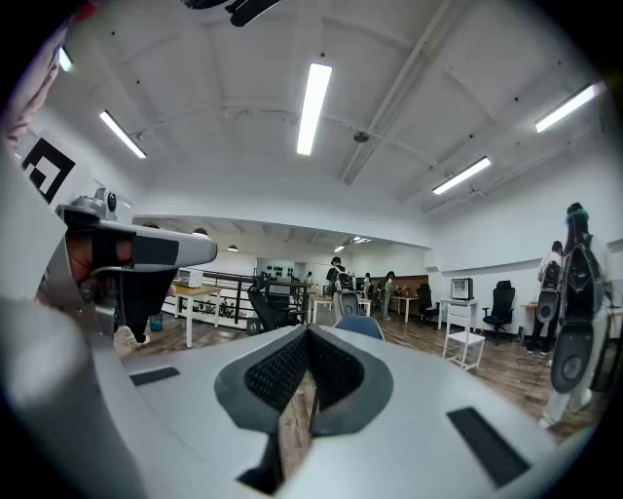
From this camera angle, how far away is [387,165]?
2434 mm

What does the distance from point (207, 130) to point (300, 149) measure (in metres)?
1.939

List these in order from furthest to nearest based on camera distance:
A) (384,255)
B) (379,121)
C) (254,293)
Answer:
(384,255)
(379,121)
(254,293)

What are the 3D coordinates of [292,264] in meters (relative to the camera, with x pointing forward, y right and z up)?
(5.564, -0.745, -0.492)

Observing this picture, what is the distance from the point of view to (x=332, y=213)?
9.433 ft

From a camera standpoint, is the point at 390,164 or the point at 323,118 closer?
the point at 323,118

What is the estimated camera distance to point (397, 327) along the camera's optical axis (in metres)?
2.946

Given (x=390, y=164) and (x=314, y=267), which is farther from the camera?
(x=314, y=267)

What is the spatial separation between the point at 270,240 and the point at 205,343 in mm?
4225

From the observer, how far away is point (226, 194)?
2.551 metres

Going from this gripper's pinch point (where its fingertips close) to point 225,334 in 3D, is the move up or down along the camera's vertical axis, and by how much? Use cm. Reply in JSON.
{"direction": "down", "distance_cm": 123.4}

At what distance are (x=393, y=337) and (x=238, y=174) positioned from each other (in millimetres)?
4504

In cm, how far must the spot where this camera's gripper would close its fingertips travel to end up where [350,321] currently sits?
112.1

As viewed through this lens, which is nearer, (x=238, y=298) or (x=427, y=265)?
(x=238, y=298)

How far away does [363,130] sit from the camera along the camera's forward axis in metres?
1.418

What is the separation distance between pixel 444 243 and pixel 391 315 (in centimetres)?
277.3

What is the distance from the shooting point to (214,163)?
258.3 cm

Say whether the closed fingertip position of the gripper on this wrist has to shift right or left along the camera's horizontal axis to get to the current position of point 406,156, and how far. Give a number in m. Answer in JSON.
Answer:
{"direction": "right", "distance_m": 1.716}

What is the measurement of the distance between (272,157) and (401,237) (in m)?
3.350

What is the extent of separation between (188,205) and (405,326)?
5.617 meters

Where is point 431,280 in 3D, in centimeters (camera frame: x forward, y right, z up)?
(334.5, 329.2, -78.0)

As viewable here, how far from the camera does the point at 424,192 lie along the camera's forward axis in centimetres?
284.6

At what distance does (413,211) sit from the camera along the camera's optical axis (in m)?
3.314

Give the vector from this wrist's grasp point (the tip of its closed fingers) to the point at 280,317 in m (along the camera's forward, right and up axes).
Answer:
(1.805, -0.424, -0.853)

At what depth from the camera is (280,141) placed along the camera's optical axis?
88.62 inches

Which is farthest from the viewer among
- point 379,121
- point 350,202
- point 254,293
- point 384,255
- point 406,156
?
point 384,255

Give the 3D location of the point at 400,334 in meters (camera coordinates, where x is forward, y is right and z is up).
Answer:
(2.509, 1.816, -1.701)
